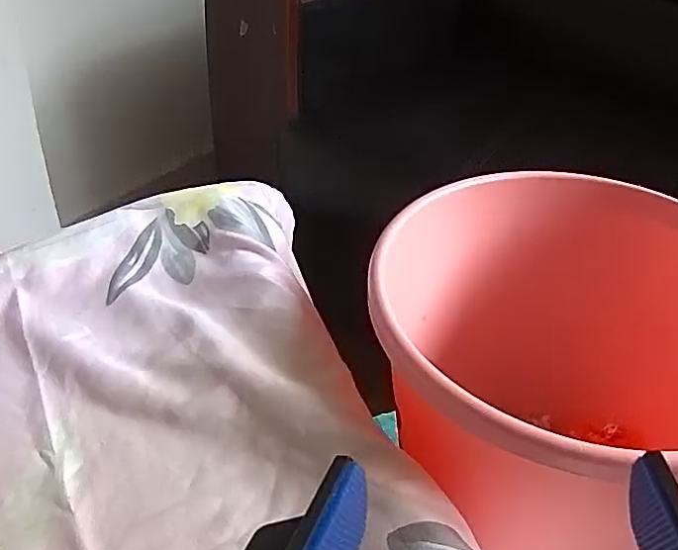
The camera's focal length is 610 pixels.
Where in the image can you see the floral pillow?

(43, 435)

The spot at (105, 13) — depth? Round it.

about 105 centimeters

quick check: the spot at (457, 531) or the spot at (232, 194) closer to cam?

the spot at (457, 531)

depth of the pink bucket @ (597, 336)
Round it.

about 38 centimeters

